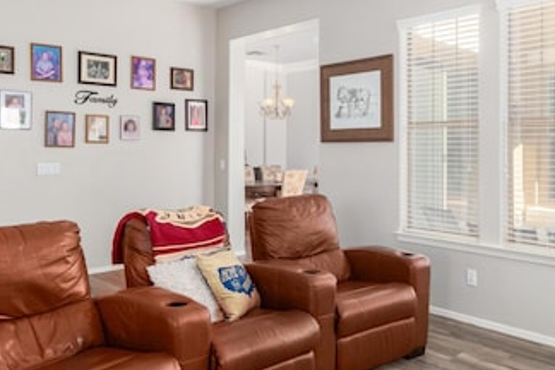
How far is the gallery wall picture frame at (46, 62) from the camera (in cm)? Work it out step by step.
Endpoints: (46, 44), (46, 82)
True size ≈ 36.2 cm
Apparent size = 82 - 44 = 38 px
Focal length ≈ 550 px
Depth = focal length * true size / apparent size = 550 * 36.2 / 38 = 523.9 cm
